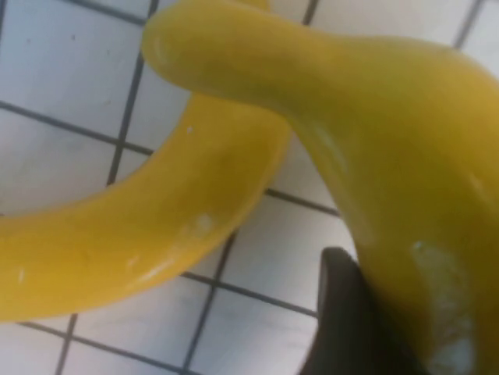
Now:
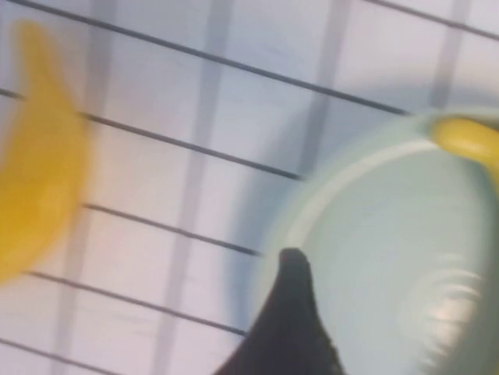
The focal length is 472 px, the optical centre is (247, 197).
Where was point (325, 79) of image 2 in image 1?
out of view
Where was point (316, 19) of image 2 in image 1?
out of view
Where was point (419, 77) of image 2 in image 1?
out of view
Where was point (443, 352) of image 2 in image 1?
out of view
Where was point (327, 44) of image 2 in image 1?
out of view
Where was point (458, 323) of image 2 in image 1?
out of view
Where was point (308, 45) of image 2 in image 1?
out of view
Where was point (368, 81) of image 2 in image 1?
out of view
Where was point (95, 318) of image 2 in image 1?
[282, 334]
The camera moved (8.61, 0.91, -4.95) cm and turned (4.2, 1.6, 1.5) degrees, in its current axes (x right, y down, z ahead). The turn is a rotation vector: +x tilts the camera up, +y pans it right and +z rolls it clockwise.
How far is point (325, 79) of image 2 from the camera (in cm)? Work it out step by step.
Same point in image 1: out of view, so can't triangulate
Estimated depth ≈ 21.5 cm
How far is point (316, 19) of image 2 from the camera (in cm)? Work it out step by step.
Same point in image 1: out of view, so can't triangulate
Estimated depth ≈ 21.0 cm
